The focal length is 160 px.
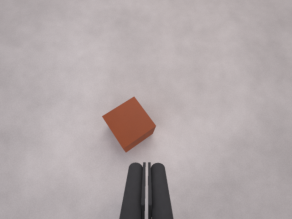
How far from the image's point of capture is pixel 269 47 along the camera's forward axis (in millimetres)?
184

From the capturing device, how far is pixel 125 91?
0.514 ft

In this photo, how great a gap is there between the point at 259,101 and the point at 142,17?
0.16 metres

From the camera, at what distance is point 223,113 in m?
0.15

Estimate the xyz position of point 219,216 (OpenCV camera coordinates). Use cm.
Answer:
(5.6, 8.2, 12.4)

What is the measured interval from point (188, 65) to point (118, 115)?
0.10 meters

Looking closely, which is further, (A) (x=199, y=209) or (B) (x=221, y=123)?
(B) (x=221, y=123)

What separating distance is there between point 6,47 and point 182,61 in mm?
185

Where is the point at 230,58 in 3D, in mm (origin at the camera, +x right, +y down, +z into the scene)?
(92, -56, 176)

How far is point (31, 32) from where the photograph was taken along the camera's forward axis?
0.18 metres

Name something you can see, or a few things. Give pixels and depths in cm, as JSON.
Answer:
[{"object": "block", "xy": [129, 123], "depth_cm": 11.7}]

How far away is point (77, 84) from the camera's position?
6.19 inches

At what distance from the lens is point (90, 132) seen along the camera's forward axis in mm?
142

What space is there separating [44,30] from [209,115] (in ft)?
0.64

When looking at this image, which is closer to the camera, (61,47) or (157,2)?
(61,47)

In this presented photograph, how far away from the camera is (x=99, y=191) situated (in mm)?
126

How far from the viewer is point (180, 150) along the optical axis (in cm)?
14.0

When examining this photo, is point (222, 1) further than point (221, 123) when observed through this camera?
Yes
